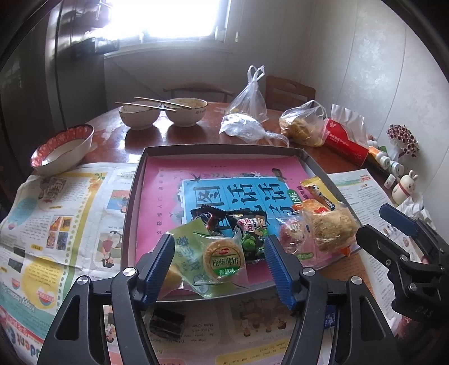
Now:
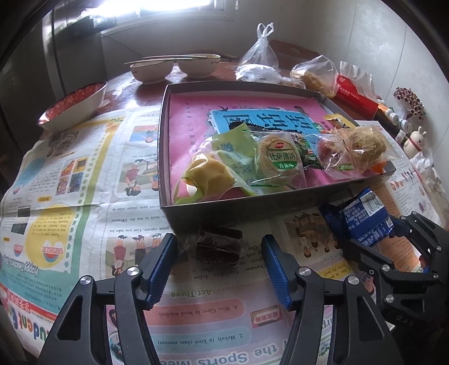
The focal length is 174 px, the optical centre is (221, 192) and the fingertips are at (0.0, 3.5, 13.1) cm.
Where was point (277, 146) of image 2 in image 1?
[221, 253]
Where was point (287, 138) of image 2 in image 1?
[233, 242]
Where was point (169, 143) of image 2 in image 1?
[137, 223]
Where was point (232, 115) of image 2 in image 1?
[203, 187]
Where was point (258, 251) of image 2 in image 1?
[202, 329]
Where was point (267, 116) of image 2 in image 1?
[237, 187]
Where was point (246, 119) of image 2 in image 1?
[215, 193]
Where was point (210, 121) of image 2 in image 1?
[179, 196]
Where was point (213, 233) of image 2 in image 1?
[161, 318]
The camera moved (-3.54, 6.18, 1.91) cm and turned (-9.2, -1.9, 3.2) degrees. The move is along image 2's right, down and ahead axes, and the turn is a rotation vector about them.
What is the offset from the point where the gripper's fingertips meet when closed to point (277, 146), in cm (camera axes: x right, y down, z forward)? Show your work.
In image 1: (221, 253)
Lens distortion: small
Corrected for the turn = (221, 253) rotated by (9.2, 1.9, -3.2) degrees = (229, 223)
Parallax in y = 223 − 146 = 77 px
Pixels from centre = 223 − 192 = 31 px
Depth = (focal length × move down − pixels from centre × move ahead) ÷ parallax = (174 × 6.18 − 31 × 1.91) ÷ 77 = (1075.32 − 59.21) ÷ 77 = 1016.11 ÷ 77 = 13.2 cm
Right of the camera ≈ 4.5 cm
Down from the camera ≈ -3.7 cm
From the fingertips = (right, down, depth) − fingertips = (4.5, -3.7, 13.2) − (0.0, 3.5, 13.1) = (4.5, -7.2, 0.1) cm
Between the fingers? no
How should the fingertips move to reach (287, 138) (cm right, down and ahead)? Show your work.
In image 1: (233, 242)
Lens distortion: too large to triangulate
Depth by eye ≈ 12.7 cm
Right of the camera ≈ 5.3 cm
Down from the camera ≈ -4.3 cm
From the fingertips = (right, down, depth) − fingertips = (5.3, -4.3, 12.7) − (0.0, 3.5, 13.1) = (5.3, -7.8, -0.4) cm
Between the fingers? no
